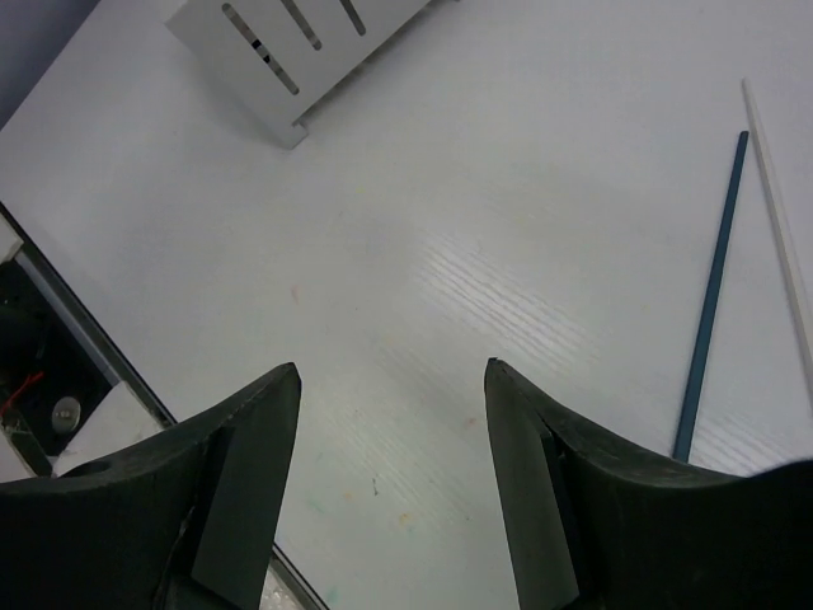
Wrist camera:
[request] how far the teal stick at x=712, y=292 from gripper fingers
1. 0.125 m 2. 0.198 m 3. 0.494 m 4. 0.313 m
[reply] 2
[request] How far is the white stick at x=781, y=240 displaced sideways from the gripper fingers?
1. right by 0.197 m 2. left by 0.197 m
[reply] 1
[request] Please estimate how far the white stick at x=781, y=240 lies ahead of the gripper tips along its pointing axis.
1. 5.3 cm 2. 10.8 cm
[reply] 2
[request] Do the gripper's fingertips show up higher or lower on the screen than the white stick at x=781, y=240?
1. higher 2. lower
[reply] 2
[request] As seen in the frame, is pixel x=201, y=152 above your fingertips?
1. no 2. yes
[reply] 2
